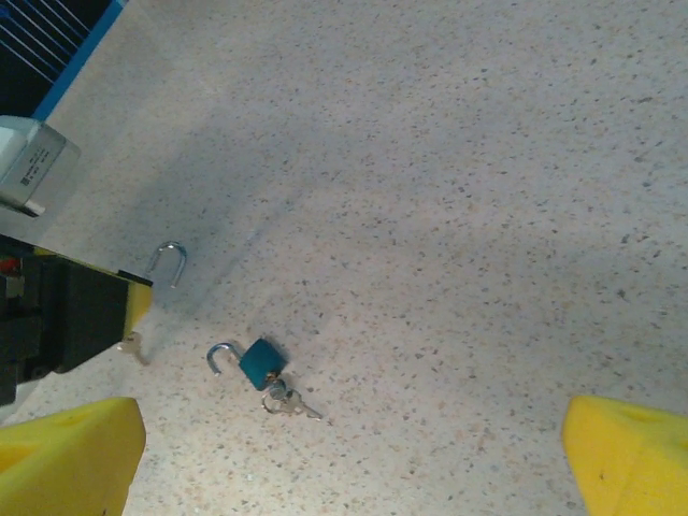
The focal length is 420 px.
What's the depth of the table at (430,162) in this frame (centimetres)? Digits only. 29.8
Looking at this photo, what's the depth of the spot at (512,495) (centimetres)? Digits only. 19.8
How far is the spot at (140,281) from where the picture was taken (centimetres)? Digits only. 27.8
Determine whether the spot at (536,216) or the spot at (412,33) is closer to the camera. spot at (536,216)
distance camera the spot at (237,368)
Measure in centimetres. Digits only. 28.9
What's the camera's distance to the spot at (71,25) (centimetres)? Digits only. 66.9
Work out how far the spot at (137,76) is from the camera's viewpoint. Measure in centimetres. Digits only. 53.8
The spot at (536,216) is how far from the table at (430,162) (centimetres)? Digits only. 8.4
